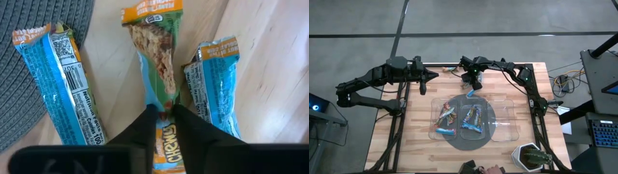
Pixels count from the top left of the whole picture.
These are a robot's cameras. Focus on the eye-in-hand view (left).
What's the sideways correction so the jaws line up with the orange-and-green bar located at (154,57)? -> left by 1.0 cm
